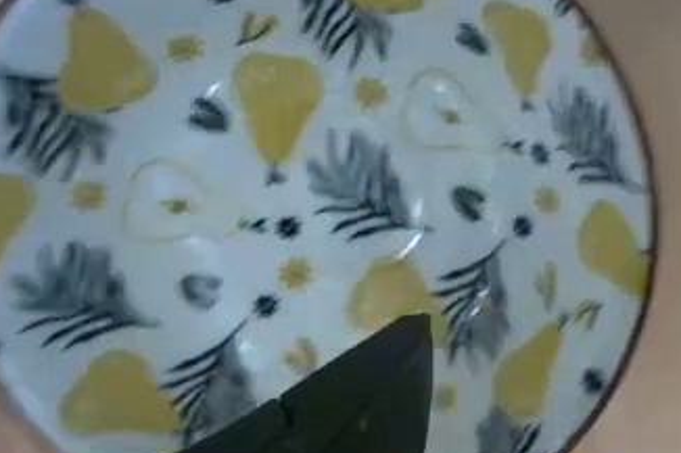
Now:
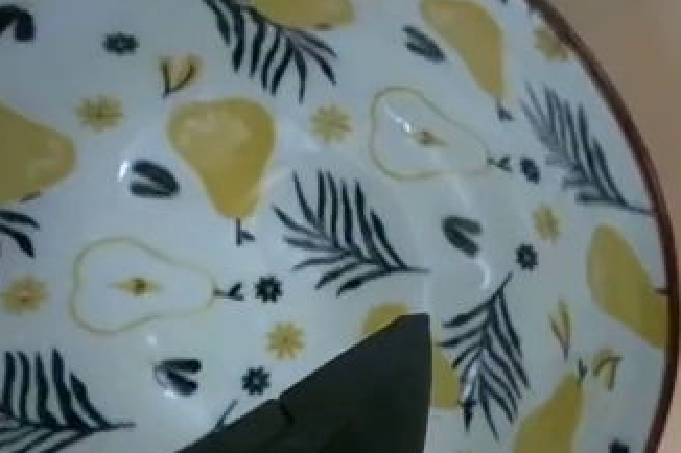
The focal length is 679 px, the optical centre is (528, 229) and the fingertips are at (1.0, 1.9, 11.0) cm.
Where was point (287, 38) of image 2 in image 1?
[356, 14]
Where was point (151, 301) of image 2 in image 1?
[188, 221]
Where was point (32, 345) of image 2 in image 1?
[90, 239]
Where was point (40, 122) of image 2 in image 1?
[138, 47]
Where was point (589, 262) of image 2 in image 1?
[583, 230]
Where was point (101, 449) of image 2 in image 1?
[131, 341]
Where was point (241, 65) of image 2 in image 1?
[309, 30]
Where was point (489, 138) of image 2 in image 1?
[508, 125]
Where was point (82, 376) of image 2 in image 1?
[125, 275]
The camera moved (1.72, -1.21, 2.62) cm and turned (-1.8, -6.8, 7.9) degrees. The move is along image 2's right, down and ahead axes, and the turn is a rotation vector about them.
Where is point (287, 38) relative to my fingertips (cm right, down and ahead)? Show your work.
Match in image 1: (356, 14)
Lens distortion: small
Corrected for the turn = (356, 14) rotated by (1.8, 6.8, -7.9) degrees = (409, 16)
Parallax in x = 409 − 287 = 122 px
Pixels from centre = 409 − 528 = -119 px
Depth = (focal length × move right − pixels from centre × move ahead) / parallax = (679 × 1.72 − (-119) × 2.62) / 122 = (1167.88 − (-311.78)) / 122 = 1479.66 / 122 = 12.1 cm
Right of the camera = (x − centre x) × depth / focal length = (287 − 528) × 12.1 / 679 = -4.3 cm
Down from the camera = (y − centre y) × depth / focal length = (38 − 229) × 12.1 / 679 = -3.4 cm
Offset = (right, down, depth) − fingertips = (-4.3, -3.4, 12.1) − (1.0, 1.9, 11.0) = (-5.3, -5.3, 1.1) cm
Between the fingers? no
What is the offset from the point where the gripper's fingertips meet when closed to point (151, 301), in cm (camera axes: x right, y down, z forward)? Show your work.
Match in image 1: (188, 221)
Lens distortion: small
Corrected for the turn = (188, 221) rotated by (1.8, 6.8, -7.9) degrees = (284, 240)
Parallax in x = 284 − 151 = 133 px
Pixels from centre = 284 − 528 = -244 px
Depth = (focal length × move right − pixels from centre × move ahead) / parallax = (679 × 1.72 − (-244) × 2.62) / 133 = (1167.88 − (-639.28)) / 133 = 1807.16 / 133 = 13.6 cm
Right of the camera = (x − centre x) × depth / focal length = (151 − 528) × 13.6 / 679 = -7.6 cm
Down from the camera = (y − centre y) × depth / focal length = (301 − 229) × 13.6 / 679 = 1.4 cm
Offset = (right, down, depth) − fingertips = (-7.6, 1.4, 13.6) − (1.0, 1.9, 11.0) = (-8.6, -0.5, 2.6) cm
Between the fingers? no
